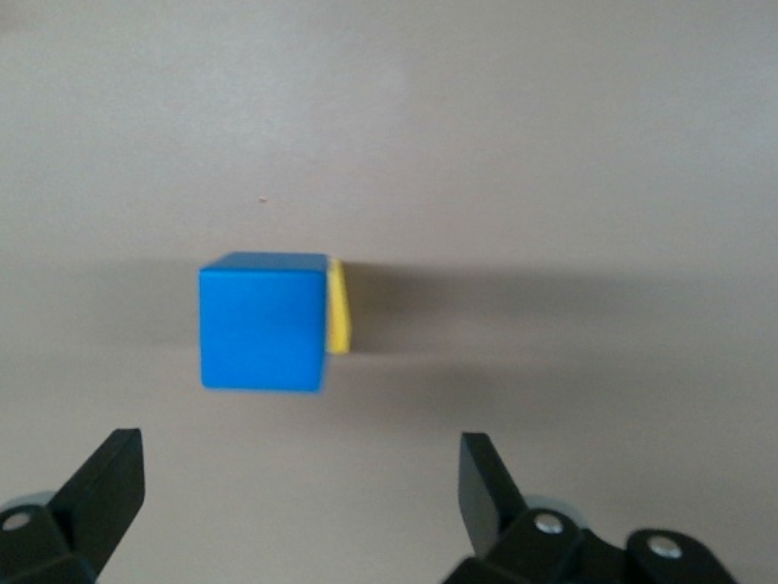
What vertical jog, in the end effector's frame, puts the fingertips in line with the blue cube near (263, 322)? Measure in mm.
28 mm up.
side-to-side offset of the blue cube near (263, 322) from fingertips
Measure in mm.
19 mm to the left.
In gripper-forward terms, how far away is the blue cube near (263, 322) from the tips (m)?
~0.043 m.
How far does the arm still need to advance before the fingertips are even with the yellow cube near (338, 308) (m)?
~0.159 m.
